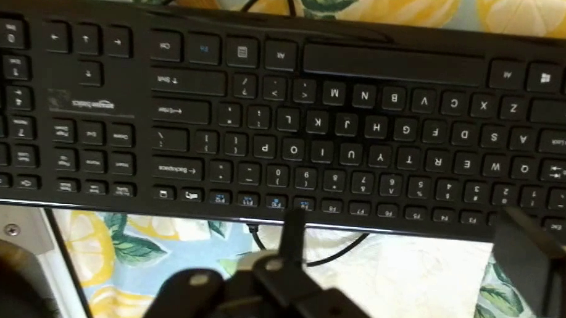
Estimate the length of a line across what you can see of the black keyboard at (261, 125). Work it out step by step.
Real size ~ 13.3 cm
Edges: (254, 222), (270, 16)
Size in the image = sqrt((270 - 254)**2 + (222 - 16)**2) = 207 px
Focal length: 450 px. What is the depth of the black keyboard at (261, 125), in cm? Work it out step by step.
Distance = focal length * real size / size in the image = 450 * 13.3 / 207 = 28.9 cm
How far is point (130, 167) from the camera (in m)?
0.296
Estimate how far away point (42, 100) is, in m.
0.286
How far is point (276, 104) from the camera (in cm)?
28.7
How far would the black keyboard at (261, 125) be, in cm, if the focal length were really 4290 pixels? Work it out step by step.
Distance = focal length * real size / size in the image = 4290 * 13.3 / 207 = 275.6 cm
